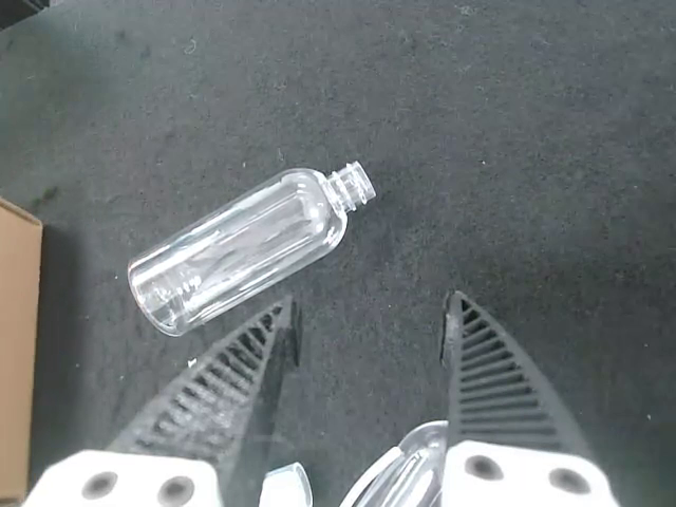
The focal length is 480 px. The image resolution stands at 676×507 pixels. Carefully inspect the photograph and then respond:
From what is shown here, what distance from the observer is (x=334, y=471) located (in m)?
0.195

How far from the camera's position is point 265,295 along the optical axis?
0.231 meters

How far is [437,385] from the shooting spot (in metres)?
0.197

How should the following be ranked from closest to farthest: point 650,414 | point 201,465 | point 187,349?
point 201,465 < point 650,414 < point 187,349

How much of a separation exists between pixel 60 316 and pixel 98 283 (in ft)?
0.088

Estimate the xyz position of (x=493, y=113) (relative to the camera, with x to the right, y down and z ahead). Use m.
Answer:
(0.080, -0.066, 0.238)

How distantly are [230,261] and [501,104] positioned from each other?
15.3 centimetres

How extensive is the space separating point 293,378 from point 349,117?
0.139 m

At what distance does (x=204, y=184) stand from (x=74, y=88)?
14.2cm

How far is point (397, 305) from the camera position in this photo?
0.699 ft

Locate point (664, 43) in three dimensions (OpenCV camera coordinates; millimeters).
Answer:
(159, -97, 228)

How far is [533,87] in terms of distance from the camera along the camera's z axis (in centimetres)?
23.7

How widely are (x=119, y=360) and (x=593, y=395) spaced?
213mm

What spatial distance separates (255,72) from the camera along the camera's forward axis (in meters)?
0.289

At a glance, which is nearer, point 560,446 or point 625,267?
point 560,446

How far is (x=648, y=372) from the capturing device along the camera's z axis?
0.593 feet

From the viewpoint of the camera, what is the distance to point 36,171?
0.308 meters

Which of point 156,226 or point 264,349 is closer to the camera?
point 264,349

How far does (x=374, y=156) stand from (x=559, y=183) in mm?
87

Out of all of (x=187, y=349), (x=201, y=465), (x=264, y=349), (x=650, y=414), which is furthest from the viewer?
(x=187, y=349)

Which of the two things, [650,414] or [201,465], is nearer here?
[201,465]

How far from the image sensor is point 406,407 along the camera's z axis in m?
0.196

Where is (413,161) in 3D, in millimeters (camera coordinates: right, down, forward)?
(40, -43, 239)
